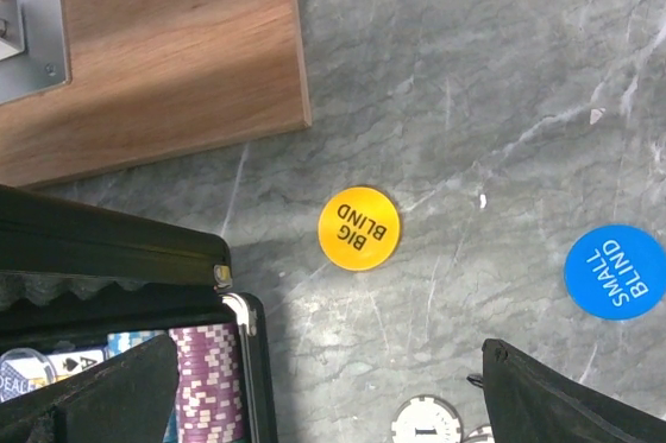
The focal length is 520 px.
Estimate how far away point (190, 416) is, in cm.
29.0
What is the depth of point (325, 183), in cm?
32.1
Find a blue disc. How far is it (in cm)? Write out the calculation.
Position in the image: (616, 271)
Edges: (617, 225), (617, 320)
Apparent size = 320 - 225 = 95 px
Physical size: about 5.0 cm
Distance from the camera = focal length * physical size / apparent size = 520 * 5.0 / 95 = 27.4 cm
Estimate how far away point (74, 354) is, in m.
0.337
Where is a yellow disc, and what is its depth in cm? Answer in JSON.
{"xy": [357, 229], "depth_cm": 31.0}
